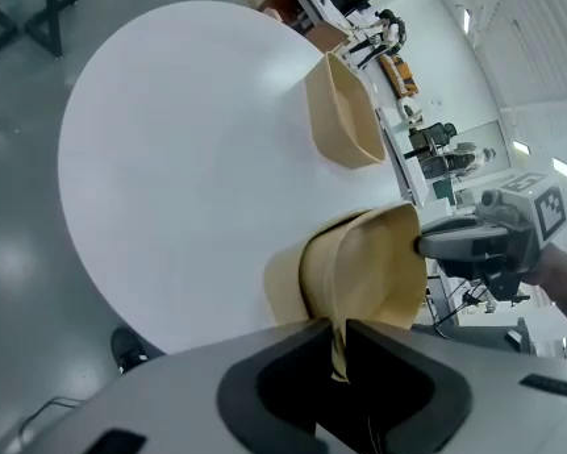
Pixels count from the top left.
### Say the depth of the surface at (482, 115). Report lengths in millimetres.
3116 mm

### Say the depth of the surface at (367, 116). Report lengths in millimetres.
277 mm

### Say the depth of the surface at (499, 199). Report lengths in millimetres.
150 mm

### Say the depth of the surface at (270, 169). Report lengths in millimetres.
186 mm

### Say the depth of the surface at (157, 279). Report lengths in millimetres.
111 mm

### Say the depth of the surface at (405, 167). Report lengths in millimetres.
1024 mm

